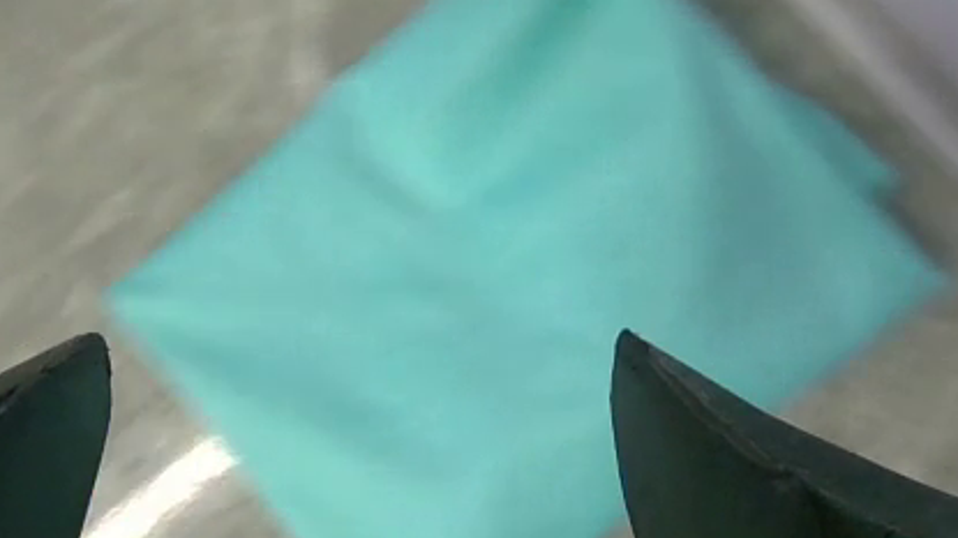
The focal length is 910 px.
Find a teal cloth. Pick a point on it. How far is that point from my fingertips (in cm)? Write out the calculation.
Where the fingertips would meet: pixel (355, 357), depth ~ 14.9 cm
Teal cloth: pixel (557, 167), depth ~ 32.1 cm
Ahead = object depth - fingertip depth = 32.1 - 14.9 = 17.2 cm
Right of the fingertips ~ 6.5 cm
Down from the fingertips ~ -4.6 cm
Distance = sqrt(ahead**2 + right**2 + down**2) = sqrt(17.2**2 + 6.5**2 + (-4.6)**2) = 19.0 cm
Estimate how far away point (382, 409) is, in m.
0.335
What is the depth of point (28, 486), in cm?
11.6
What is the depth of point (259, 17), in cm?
38.5
